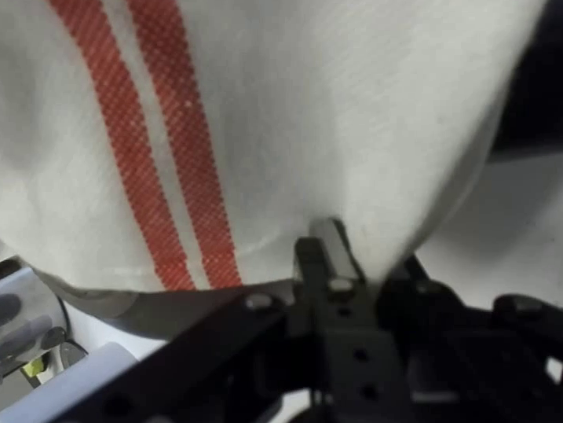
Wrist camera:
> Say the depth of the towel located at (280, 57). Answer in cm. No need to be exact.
13 centimeters
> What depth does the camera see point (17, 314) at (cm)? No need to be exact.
46 centimeters
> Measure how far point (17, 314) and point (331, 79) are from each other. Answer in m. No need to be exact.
0.42 meters
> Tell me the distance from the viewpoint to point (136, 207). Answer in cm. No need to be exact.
15 centimeters
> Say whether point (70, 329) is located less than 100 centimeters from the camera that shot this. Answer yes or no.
Yes
